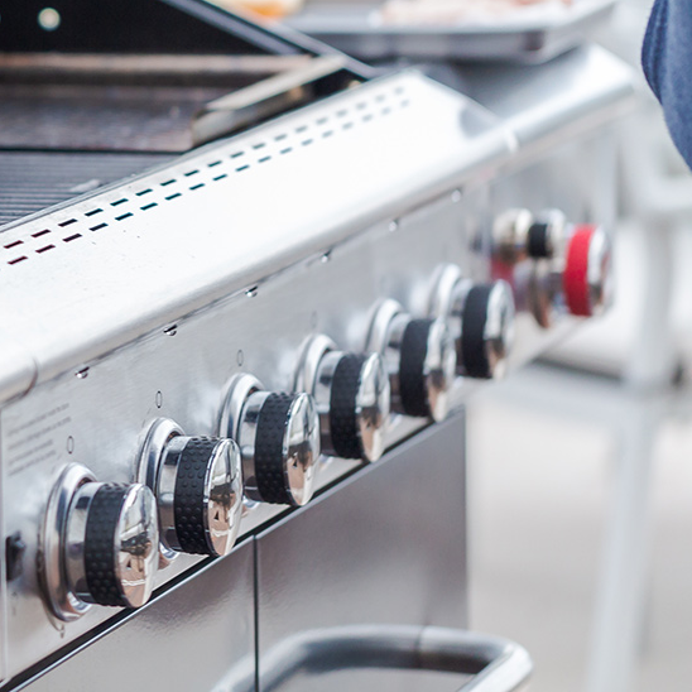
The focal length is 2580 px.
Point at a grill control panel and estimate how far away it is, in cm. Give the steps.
Location: (272, 395)
Opposite edges: (9, 537), (595, 229)
Size in pixels = sqrt((595 - 9)**2 + (537 - 229)**2) = 662 px
Real size ~ 44.7 cm
Depth = focal length * real size / size in pixels = 2580 * 44.7 / 662 = 174.2 cm
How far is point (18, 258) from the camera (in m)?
1.650
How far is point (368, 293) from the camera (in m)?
1.905
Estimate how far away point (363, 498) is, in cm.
194.2
